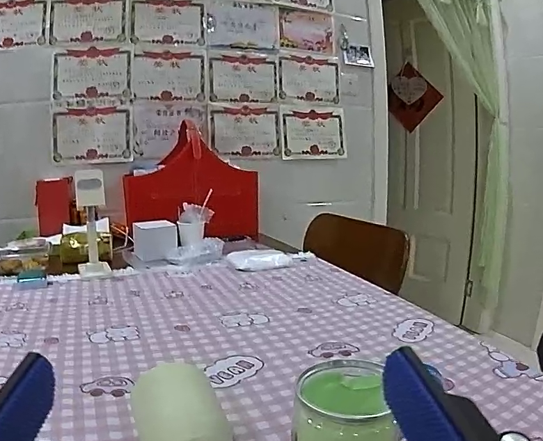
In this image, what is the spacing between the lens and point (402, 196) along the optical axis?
2575mm

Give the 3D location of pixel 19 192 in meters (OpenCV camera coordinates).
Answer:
(-0.826, -0.100, 1.246)

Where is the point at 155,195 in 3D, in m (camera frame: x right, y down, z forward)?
(-0.342, -0.077, 1.243)

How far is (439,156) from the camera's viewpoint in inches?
93.30

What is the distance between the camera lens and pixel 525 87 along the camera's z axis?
1973 mm

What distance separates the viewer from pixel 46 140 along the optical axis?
1261mm

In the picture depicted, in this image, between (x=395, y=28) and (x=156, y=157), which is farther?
(x=395, y=28)

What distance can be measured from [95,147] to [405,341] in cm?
115.4

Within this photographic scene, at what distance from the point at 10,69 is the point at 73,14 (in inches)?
11.21

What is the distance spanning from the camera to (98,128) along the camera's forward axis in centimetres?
132.5

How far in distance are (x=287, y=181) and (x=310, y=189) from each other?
4.22 inches

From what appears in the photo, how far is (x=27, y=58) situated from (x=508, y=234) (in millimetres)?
2457

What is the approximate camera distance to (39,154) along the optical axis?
1.257m

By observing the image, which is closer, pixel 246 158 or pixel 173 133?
pixel 173 133

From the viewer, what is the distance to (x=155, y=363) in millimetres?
517

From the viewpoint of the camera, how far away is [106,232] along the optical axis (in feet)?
3.402

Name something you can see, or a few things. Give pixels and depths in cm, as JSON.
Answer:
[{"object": "worktop", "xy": [186, 321], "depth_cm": 66.4}]

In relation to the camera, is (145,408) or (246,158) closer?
(145,408)
